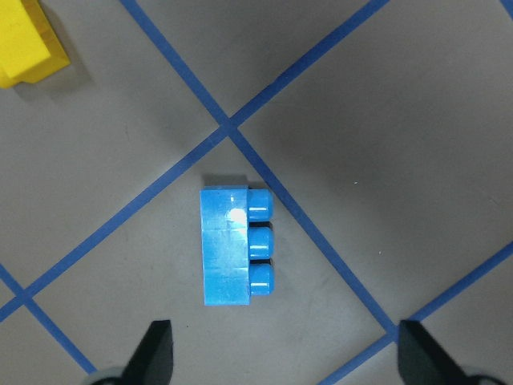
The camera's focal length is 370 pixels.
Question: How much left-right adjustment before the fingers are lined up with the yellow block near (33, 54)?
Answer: I'd say 0.182m left.

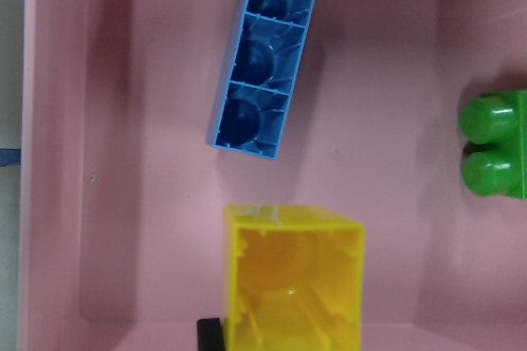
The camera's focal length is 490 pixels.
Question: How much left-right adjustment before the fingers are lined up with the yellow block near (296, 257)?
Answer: I'd say 0.019m right.

